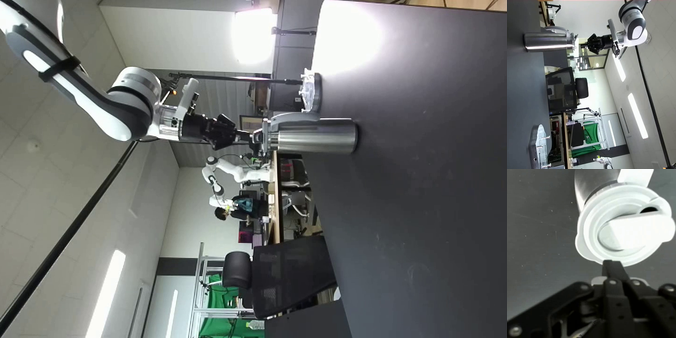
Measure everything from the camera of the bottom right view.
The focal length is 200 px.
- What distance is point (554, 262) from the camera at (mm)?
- 498 millimeters.
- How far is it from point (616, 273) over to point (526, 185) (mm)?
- 330 millimeters.
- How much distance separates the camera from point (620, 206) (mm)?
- 199 millimeters.
